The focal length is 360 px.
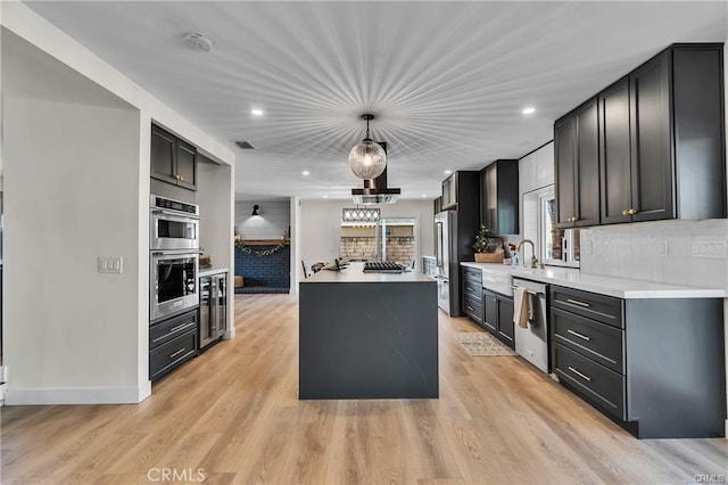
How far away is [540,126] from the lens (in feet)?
12.9

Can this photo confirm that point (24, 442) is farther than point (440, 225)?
No

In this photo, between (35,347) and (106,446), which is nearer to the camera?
(106,446)

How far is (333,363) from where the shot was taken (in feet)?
9.55

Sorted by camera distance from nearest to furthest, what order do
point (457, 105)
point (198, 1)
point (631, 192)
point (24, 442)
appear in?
point (198, 1)
point (24, 442)
point (631, 192)
point (457, 105)

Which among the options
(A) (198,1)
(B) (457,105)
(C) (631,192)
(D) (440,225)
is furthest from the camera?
(D) (440,225)

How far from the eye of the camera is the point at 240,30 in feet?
7.06

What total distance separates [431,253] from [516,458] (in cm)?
785

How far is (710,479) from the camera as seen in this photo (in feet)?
6.08

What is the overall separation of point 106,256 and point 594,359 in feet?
12.3

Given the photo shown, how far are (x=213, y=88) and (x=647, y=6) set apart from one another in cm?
291

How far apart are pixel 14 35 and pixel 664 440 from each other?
4411 millimetres

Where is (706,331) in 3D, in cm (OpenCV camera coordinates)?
(215, 56, 229)

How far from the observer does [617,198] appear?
2.88m

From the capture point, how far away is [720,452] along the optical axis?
2113 mm

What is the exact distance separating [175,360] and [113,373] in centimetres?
69

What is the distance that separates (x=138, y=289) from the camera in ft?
9.40

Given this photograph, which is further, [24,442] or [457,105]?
[457,105]

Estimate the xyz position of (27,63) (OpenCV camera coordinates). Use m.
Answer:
(-2.19, -1.17, 2.38)

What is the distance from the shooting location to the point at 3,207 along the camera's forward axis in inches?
110

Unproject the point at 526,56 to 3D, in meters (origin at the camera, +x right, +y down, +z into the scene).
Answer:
(1.09, -1.25, 2.45)

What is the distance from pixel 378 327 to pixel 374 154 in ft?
4.97

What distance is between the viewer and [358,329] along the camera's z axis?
291cm
